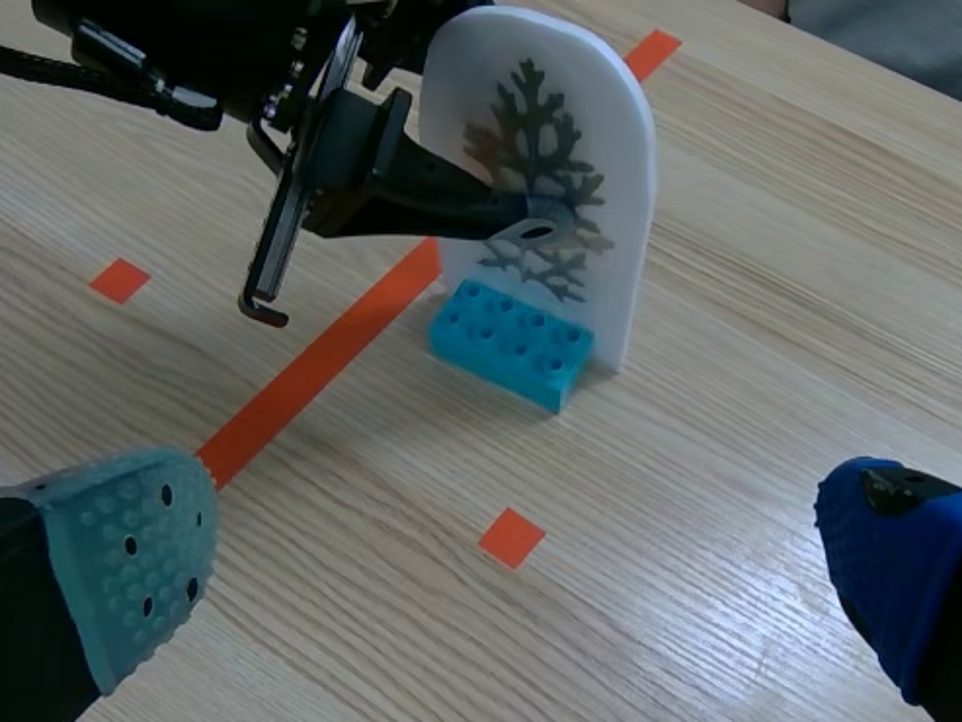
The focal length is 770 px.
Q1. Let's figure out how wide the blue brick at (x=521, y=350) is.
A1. 1.4 in.

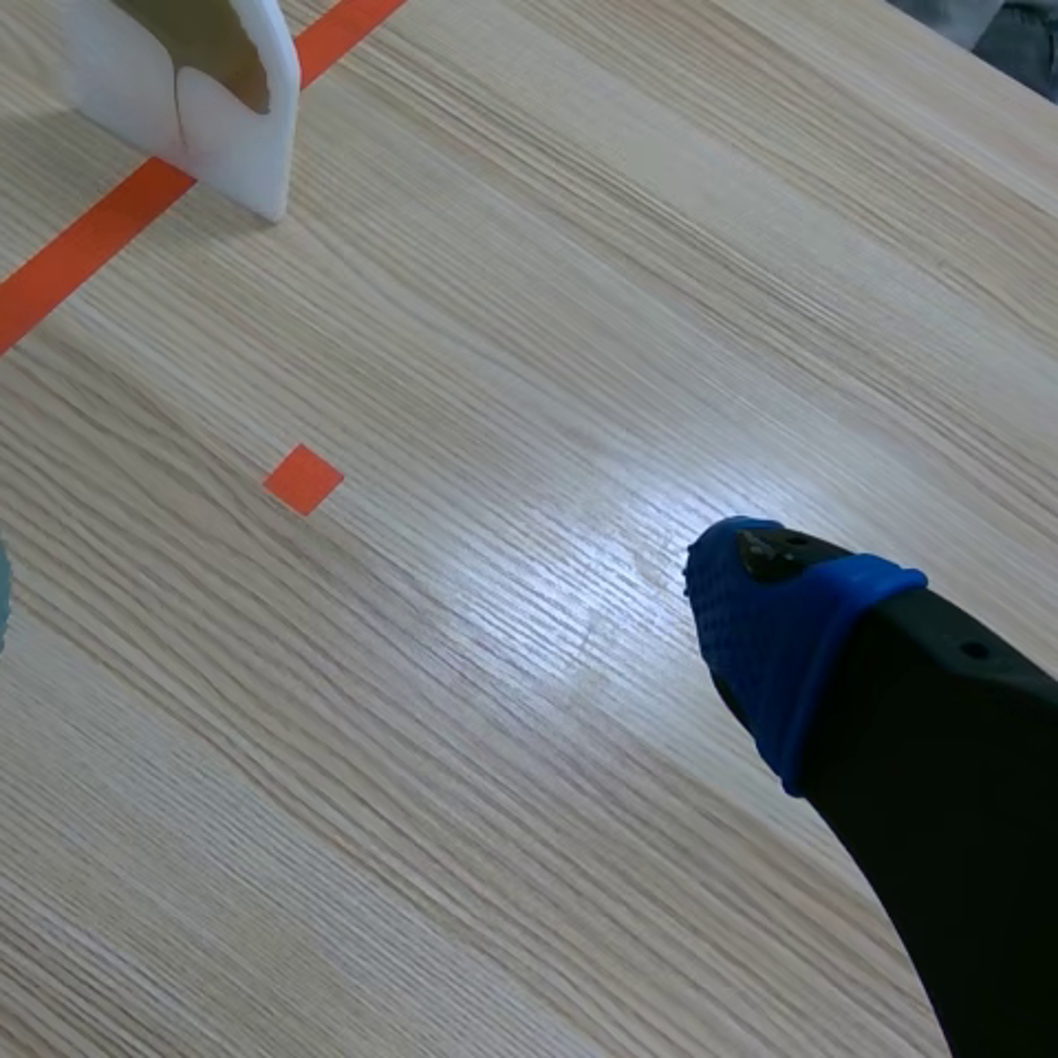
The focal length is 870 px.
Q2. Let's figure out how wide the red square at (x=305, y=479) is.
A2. 0.7 in.

